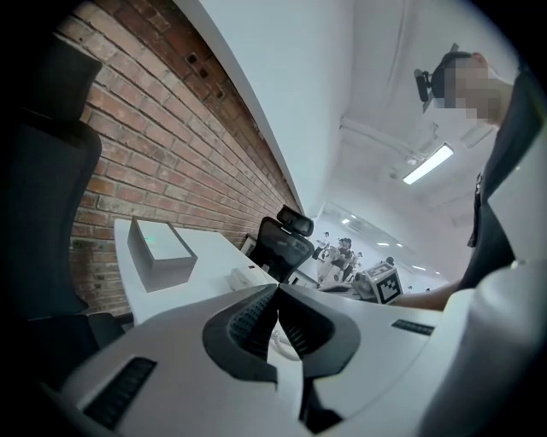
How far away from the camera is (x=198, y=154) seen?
501mm

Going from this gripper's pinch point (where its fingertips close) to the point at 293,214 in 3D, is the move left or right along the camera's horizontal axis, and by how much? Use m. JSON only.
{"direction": "right", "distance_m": 0.143}

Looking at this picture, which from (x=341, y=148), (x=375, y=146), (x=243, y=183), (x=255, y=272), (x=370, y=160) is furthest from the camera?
(x=341, y=148)

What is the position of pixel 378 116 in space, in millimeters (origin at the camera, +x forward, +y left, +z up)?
(1321, -1552, 1558)

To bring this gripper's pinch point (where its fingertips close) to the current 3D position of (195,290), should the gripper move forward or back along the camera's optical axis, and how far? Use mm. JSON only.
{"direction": "forward", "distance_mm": 202}

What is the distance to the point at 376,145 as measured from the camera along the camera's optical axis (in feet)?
5.764

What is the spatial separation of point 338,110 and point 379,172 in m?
1.889

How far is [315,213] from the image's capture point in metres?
3.281

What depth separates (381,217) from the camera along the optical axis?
272.2 centimetres

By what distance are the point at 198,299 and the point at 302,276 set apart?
98.1 centimetres

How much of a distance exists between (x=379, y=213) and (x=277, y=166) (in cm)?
309.3

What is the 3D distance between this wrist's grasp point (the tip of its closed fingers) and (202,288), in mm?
358

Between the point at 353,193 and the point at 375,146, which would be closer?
the point at 375,146

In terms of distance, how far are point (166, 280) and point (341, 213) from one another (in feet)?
14.773

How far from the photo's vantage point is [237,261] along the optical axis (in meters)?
0.626

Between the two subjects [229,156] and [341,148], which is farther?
[341,148]

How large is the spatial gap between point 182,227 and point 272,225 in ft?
2.241

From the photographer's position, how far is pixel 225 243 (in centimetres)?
74.4

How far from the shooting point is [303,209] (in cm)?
235.1

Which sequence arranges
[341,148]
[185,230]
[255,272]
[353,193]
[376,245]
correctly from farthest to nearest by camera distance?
1. [376,245]
2. [353,193]
3. [341,148]
4. [185,230]
5. [255,272]

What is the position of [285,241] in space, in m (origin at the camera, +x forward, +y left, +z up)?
(1.052, -0.087, -0.188)

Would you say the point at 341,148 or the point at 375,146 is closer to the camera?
the point at 375,146

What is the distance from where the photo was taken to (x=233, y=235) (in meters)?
1.096

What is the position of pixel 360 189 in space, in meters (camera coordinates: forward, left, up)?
(2.902, -2.160, 0.774)

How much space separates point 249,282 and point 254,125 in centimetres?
81.3

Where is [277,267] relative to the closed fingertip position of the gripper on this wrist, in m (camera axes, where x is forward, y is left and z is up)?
(1.005, -0.010, -0.380)

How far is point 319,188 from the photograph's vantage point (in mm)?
2589
